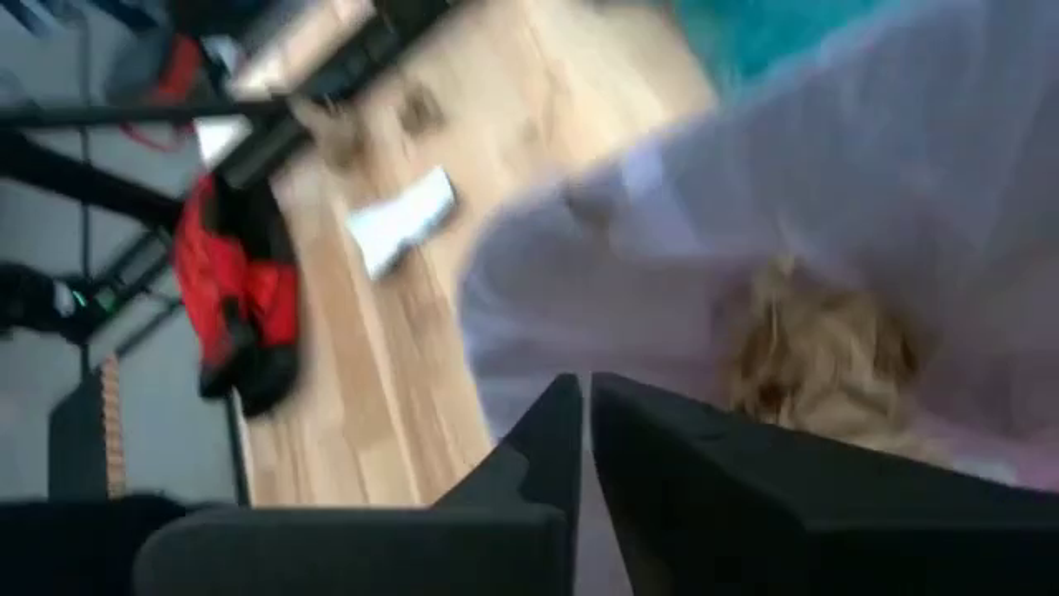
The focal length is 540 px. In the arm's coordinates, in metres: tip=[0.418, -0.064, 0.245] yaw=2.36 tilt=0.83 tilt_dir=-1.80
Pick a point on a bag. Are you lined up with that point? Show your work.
Bag: at (598, 287)
Going straight down, the gripper lands at: (760, 447)
Error right in the image ≈ -0.010 m
Error up in the image ≈ 0.036 m
Image right, in the arm's axes = (cos(yaw), sin(yaw)) = (cos(2.36), sin(2.36)) = (-0.710, 0.704)
Image up, in the arm's axes = (-sin(yaw), cos(yaw)) = (-0.704, -0.710)
Move = error right * image right + error up * image up = -0.010 * (-0.710, 0.704) + 0.036 * (-0.704, -0.710) = (-0.018, -0.033) m
Target = tip + move = (0.418, -0.064) + (-0.018, -0.033) = (0.400, -0.097) m
Length of the move = sqrt((-0.018)^2 + (-0.033)^2) = 0.038 m
Lined up (within 0.02 m)? 0.038 >= 0.02, so no
